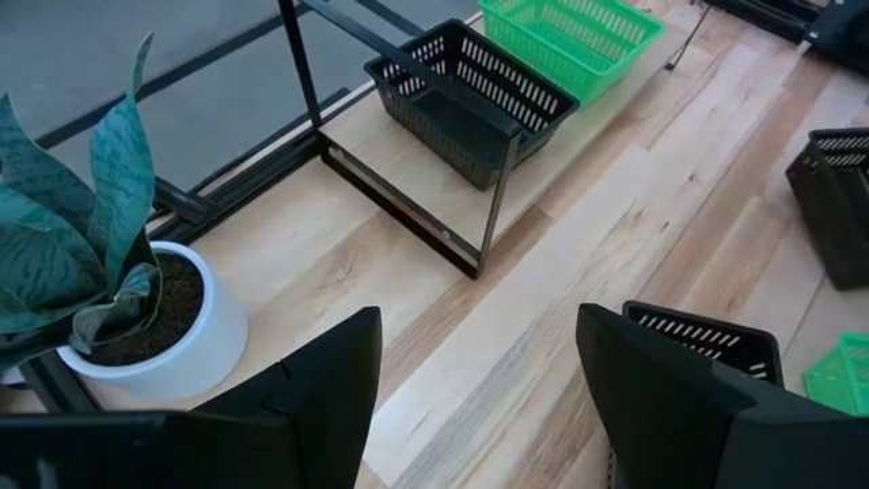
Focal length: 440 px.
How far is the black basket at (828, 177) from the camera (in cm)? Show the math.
Real span ~ 14.1 cm
Opposite edges: (827, 131), (827, 273)
Span in pixels = 273 - 131 = 142 px
Depth = focal length * real span / span in pixels = 440 * 14.1 / 142 = 43.7 cm
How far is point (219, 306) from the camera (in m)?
0.305
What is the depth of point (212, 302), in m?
0.293
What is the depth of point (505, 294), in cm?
38.8
